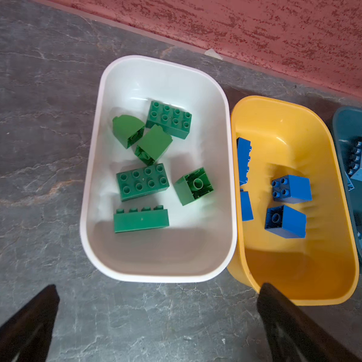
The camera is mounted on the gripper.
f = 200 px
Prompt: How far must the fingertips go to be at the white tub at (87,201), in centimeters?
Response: Around 12.6 centimeters to the white tub at (87,201).

